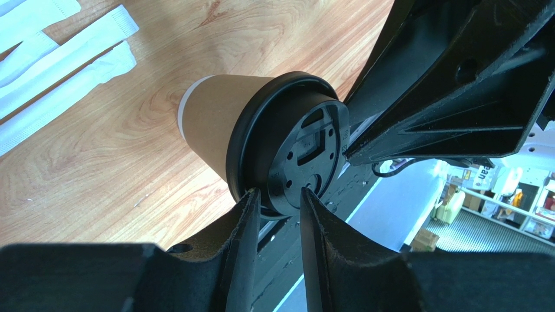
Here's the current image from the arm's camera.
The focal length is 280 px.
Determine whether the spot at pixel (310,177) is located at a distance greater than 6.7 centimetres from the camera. yes
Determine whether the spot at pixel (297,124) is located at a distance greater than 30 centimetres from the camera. no
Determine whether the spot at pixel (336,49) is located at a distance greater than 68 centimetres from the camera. no
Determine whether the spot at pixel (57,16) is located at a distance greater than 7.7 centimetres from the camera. yes
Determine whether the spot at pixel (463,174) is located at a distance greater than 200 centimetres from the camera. no
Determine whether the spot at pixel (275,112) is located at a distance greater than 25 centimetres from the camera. no
